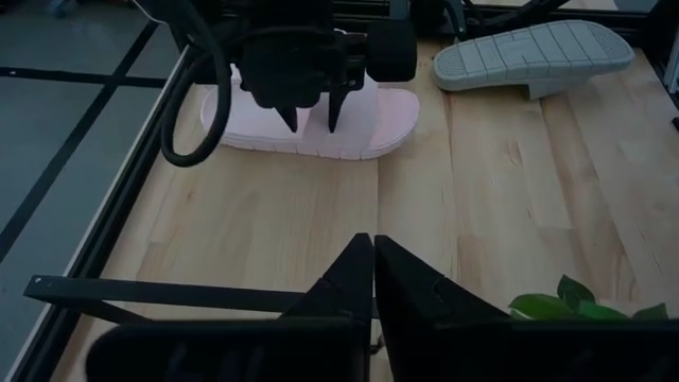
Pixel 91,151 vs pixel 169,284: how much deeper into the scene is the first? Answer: 1394 mm
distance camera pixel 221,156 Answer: 411 mm
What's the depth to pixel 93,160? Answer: 1545 mm
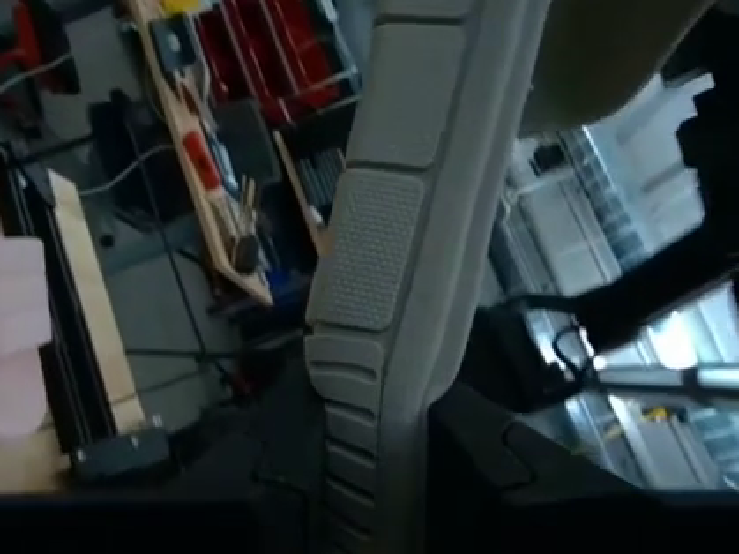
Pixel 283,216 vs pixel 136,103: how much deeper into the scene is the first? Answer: 2376 mm
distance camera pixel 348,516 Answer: 83 mm
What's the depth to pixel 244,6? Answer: 4894 mm
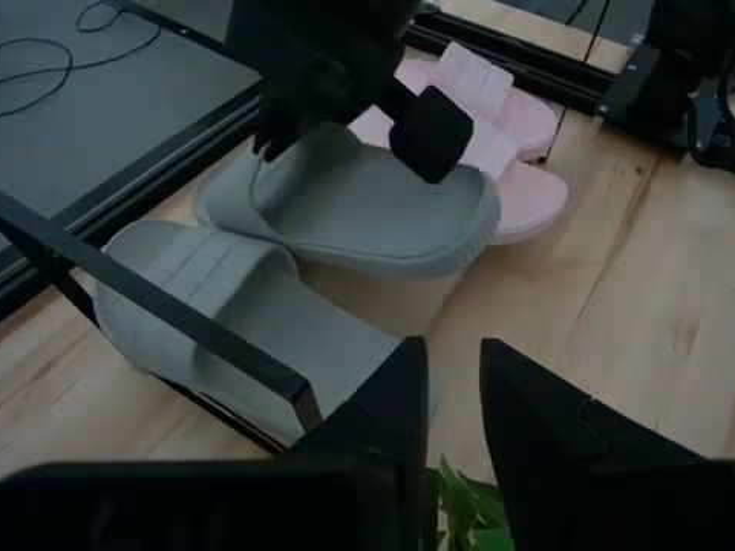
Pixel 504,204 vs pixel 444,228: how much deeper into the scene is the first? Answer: 118 mm
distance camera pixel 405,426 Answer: 67 mm
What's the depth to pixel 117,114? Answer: 1995 mm
